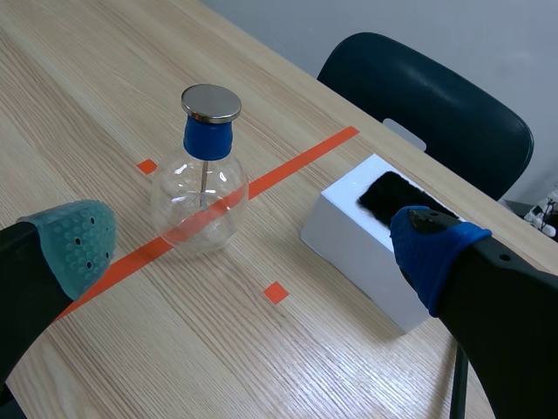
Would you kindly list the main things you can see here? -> Clear vessel, white box, table, chair, tape, gripper fingers
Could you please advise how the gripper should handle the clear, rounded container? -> Gently, keeping it upright
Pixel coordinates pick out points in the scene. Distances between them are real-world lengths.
Report the point-to-point distance between the spot at column 242, row 334 and the spot at column 248, row 259. -> ~8.1 centimeters.
Determine the distance from the spot at column 133, row 377 to the spot at column 533, row 261. -> ~52.1 centimeters.
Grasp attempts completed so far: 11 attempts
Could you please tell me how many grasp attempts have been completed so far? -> So far, 11 attempts have been completed.
How long would a straight line from the spot at column 346, row 136 to the flask at pixel column 199, row 195 be? -> ~33.4 centimeters.
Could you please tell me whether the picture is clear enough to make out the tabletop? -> Yes, the tabletop is evenly lit and its wood grain is clear.
is the flask at pixel column 199, row 195 further away than 20 centimeters from cam
True or false? -> True.
